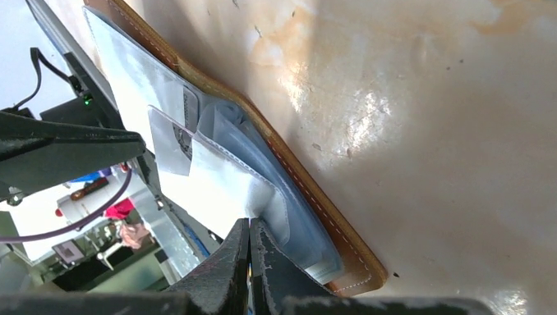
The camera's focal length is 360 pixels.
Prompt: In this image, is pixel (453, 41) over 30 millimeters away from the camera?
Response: yep

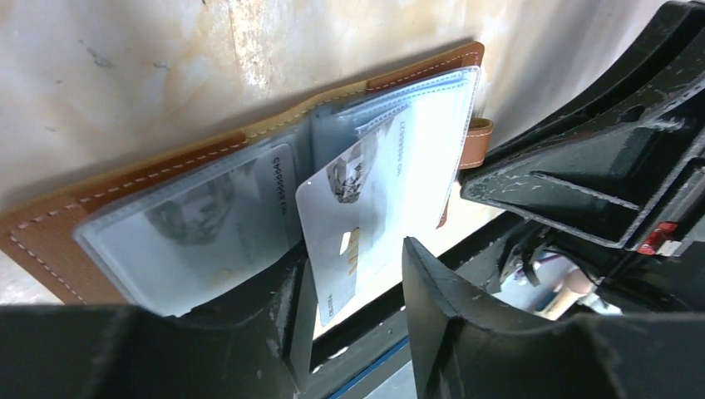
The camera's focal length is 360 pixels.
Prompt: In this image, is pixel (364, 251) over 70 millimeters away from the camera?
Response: yep

